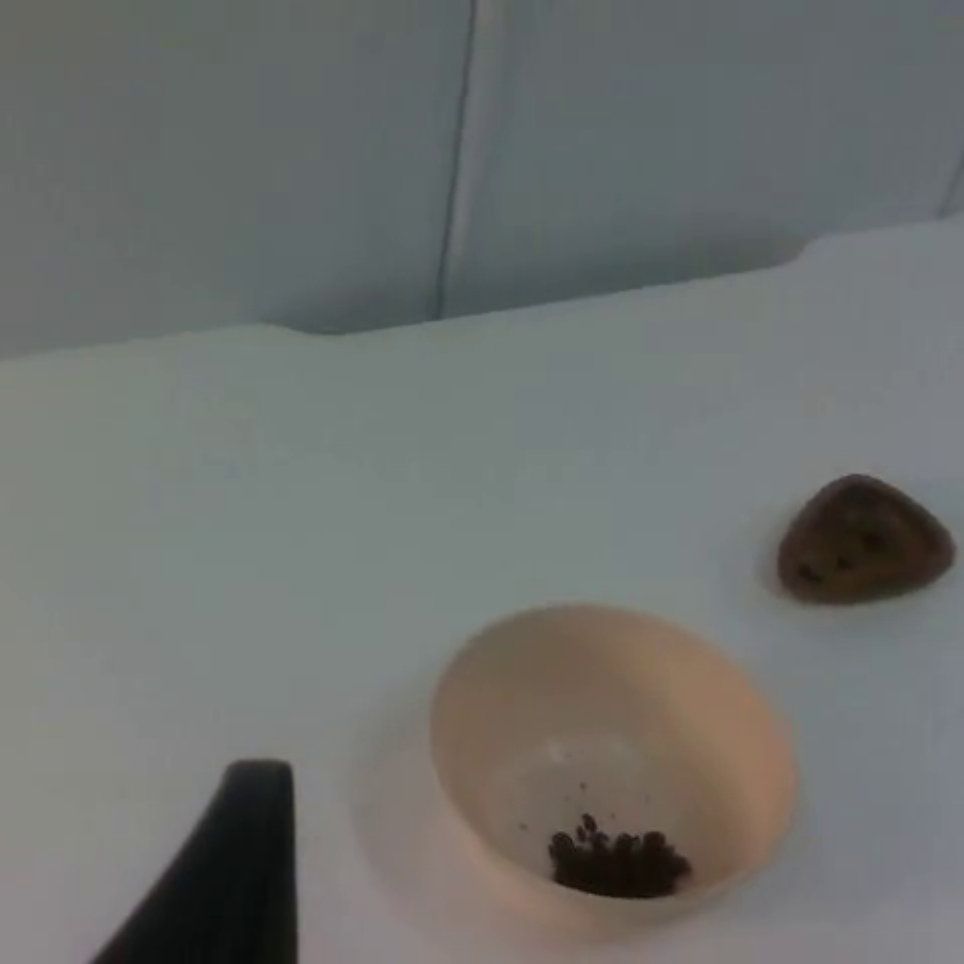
the small brown cup @ (864, 539)–the beige bowl @ (543, 703) distance (inches) = 9
the beige bowl - width (inches) = 5
the small brown cup range from camera (inches) = 25
